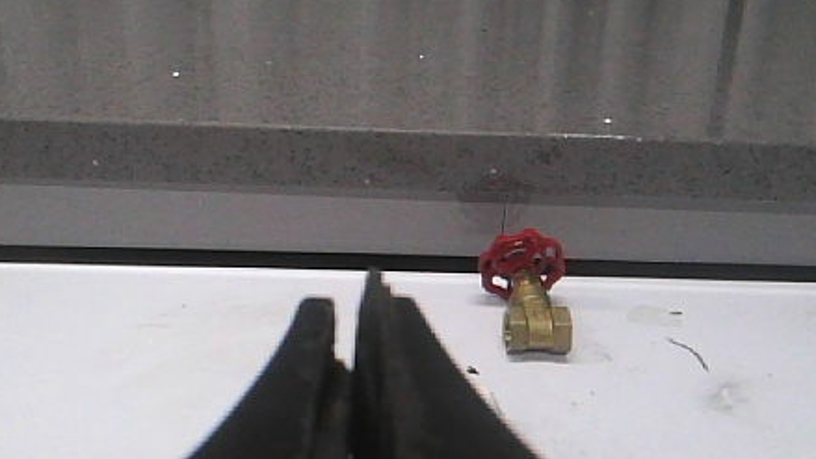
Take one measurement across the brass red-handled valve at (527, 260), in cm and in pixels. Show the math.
Physical span ≈ 5.0 cm
Edges: (479, 272), (563, 253)
Apparent span = √((563 - 479)² + (272 - 253)²) = 86 px
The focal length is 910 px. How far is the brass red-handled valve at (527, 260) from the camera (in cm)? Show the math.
Distance from the camera = focal length · physical span / apparent span = 910 · 5.0 / 86 = 52.9 cm
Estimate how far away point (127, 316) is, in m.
0.521
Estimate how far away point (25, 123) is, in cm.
55.3
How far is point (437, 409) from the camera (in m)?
0.090
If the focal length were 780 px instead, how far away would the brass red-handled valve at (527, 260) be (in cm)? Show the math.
Distance from the camera = focal length · physical span / apparent span = 780 · 5.0 / 86 = 45.3 cm
